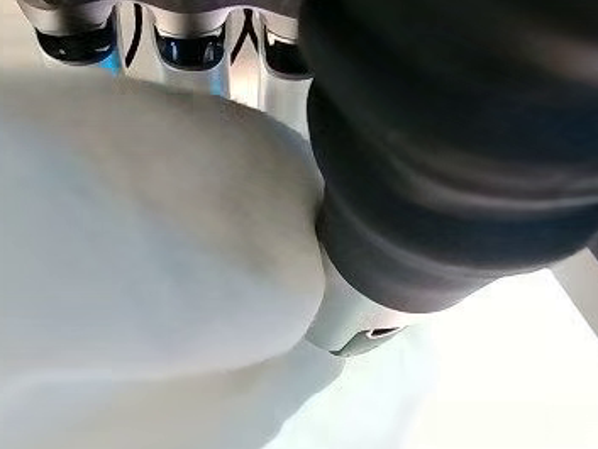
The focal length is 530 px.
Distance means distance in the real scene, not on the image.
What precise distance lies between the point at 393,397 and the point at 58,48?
0.117 meters

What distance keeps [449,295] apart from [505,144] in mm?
34

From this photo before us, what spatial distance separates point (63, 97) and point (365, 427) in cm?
10.4

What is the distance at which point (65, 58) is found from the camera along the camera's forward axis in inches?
4.52

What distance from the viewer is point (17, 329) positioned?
3.03 inches

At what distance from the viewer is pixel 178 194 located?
8.2 centimetres

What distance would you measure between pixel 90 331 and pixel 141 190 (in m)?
0.023

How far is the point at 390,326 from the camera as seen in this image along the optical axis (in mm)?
95

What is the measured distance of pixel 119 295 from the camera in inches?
3.06

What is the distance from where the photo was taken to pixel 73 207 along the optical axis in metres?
0.080

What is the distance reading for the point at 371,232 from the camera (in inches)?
2.85

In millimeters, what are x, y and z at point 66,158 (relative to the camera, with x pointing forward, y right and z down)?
(80, -35, -10)

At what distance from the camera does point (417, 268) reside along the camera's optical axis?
2.91 inches

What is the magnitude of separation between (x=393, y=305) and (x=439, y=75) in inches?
1.59

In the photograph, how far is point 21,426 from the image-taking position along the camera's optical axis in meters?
0.089

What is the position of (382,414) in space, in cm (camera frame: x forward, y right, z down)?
(13.7, 2.2, 4.9)

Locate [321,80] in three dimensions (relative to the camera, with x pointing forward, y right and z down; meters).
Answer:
(0.062, 0.002, -0.016)

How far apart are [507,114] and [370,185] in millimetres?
21
